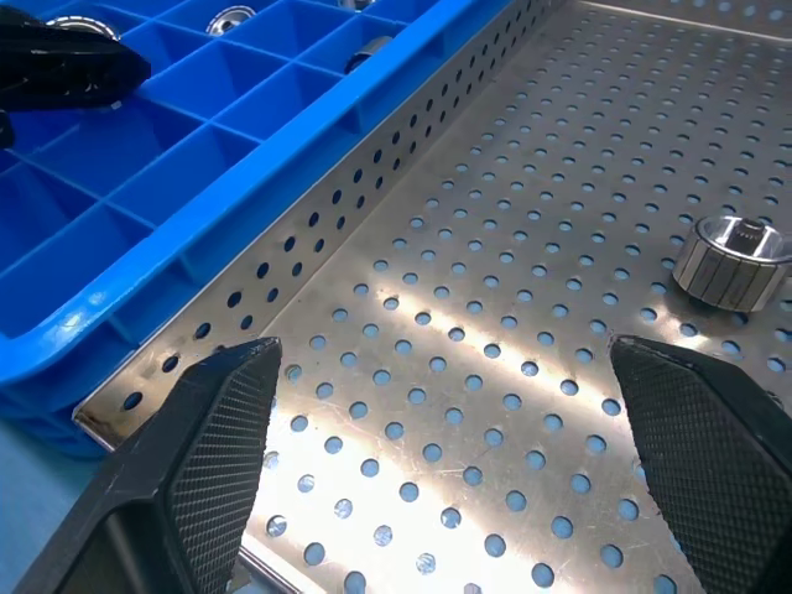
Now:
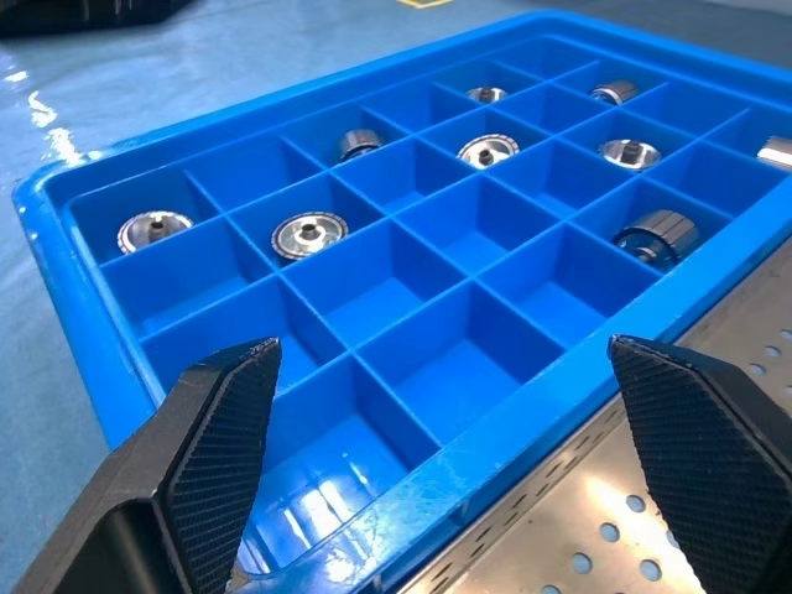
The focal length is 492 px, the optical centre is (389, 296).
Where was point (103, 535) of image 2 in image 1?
on the gripper
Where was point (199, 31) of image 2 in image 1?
out of view
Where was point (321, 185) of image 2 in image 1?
hidden
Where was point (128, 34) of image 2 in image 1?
out of view
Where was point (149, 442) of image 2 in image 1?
on the gripper
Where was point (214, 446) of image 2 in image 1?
on the gripper
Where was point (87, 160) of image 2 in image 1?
out of view
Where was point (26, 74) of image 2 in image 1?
out of view
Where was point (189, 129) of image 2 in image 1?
out of view
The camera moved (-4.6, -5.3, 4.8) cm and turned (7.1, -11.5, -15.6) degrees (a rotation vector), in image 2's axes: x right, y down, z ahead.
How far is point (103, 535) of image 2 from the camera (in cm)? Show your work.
In image 1: it moves with the camera, so can't triangulate
Estimated depth: about 5.4 cm
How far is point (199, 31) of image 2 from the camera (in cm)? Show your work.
In image 1: out of view, so can't triangulate
Estimated depth: about 54.2 cm
